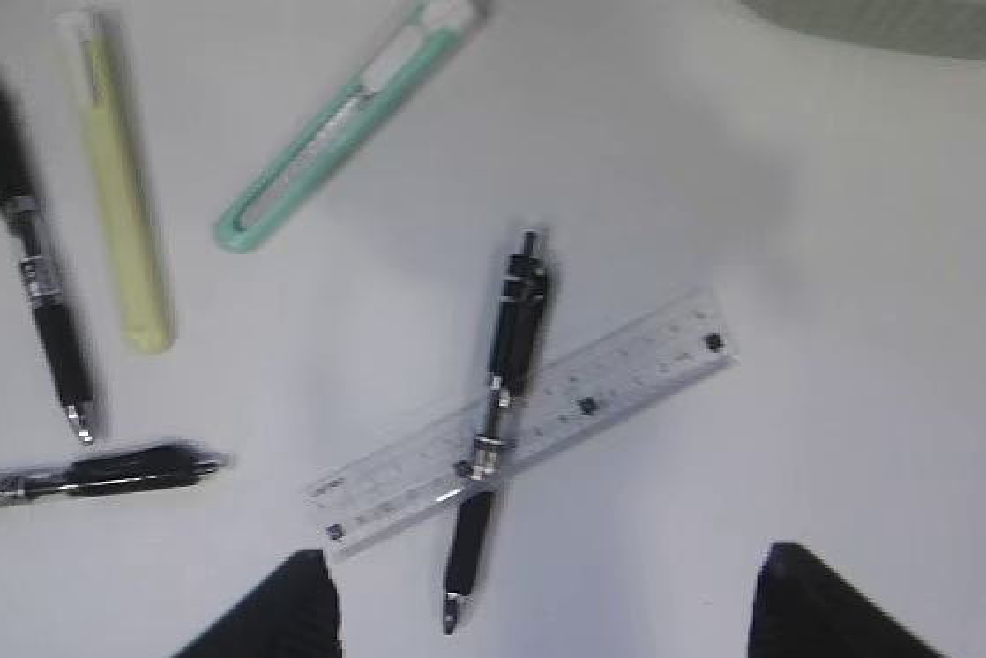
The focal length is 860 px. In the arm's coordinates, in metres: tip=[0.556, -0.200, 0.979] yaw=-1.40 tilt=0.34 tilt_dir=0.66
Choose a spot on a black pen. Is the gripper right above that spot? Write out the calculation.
Black pen: at (526, 283)
Spot straight below the gripper: (615, 395)
Offset right in the picture ≈ -0.032 m
Offset up in the picture ≈ 0.040 m
Picture right, in the arm's axes = (cos(yaw), sin(yaw)) = (cos(-1.40), sin(-1.40)) = (0.170, -0.985)
Picture up, in the arm's axes = (-sin(yaw), cos(yaw)) = (0.985, 0.170)
Move = offset right × picture right + offset up × picture up = -0.032 × (0.170, -0.985) + 0.040 × (0.985, 0.170) = (0.034, 0.038) m
New position = tip + move = (0.556, -0.200) + (0.034, 0.038) = (0.590, -0.162) m
Length of the move = √(0.034² + 0.038²) = 0.051 m
Lined up (within 0.02 m)? 0.051 ≥ 0.02, so no
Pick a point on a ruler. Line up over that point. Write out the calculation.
Ruler: at (678, 344)
Spot straight below the gripper: (615, 395)
Offset right in the picture ≈ 0.021 m
Offset up in the picture ≈ 0.019 m
Picture right, in the arm's axes = (cos(yaw), sin(yaw)) = (cos(-1.40), sin(-1.40)) = (0.170, -0.985)
Picture up, in the arm's axes = (-sin(yaw), cos(yaw)) = (0.985, 0.170)
Move = offset right × picture right + offset up × picture up = 0.021 × (0.170, -0.985) + 0.019 × (0.985, 0.170) = (0.022, -0.017) m
New position = tip + move = (0.556, -0.200) + (0.022, -0.017) = (0.578, -0.217) m
Length of the move = √(0.022² + (-0.017)²) = 0.028 m
Already lined up (within 0.02 m)? 0.028 ≥ 0.02, so no
